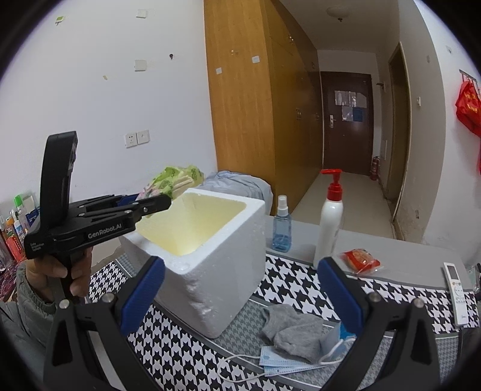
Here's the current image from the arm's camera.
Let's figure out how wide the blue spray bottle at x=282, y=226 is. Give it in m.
~0.040 m
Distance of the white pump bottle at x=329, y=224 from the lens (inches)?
~11.4 in
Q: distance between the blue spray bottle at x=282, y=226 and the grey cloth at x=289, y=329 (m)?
~0.220 m
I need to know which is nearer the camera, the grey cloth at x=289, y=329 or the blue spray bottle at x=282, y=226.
the grey cloth
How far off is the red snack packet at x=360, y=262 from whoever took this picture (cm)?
~30.3 cm
